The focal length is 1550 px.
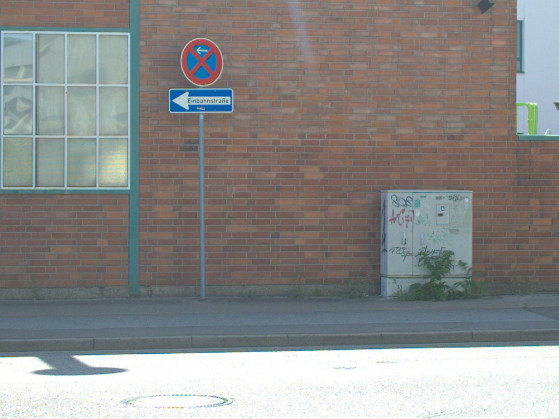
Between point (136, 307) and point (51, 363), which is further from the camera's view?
point (136, 307)

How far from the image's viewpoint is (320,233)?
19941 millimetres

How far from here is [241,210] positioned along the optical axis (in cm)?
1976

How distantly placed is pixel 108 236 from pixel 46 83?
2.05 meters

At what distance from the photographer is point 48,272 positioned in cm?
1940

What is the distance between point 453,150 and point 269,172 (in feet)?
7.99

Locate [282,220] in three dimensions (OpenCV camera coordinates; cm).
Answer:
(4, 14, 1984)

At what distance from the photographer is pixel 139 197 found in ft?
64.1

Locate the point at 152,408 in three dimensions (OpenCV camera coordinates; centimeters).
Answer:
(-89, 139, 1091)

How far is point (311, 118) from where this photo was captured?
19831mm

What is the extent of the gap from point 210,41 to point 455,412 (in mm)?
9472

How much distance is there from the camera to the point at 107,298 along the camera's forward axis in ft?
63.9

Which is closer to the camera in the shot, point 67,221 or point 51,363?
point 51,363

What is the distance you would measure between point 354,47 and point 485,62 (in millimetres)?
1762

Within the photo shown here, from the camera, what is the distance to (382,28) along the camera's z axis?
20.0 m

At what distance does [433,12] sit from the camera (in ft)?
65.9

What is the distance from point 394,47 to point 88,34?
12.8ft

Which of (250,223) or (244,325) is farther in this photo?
(250,223)

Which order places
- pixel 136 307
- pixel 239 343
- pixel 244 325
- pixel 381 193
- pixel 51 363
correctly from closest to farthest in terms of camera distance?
1. pixel 51 363
2. pixel 239 343
3. pixel 244 325
4. pixel 136 307
5. pixel 381 193

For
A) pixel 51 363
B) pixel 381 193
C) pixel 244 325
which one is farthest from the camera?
pixel 381 193

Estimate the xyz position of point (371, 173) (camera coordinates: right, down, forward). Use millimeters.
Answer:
(1180, -456, 20013)

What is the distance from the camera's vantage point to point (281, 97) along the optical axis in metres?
19.6

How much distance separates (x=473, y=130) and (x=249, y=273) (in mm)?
3461
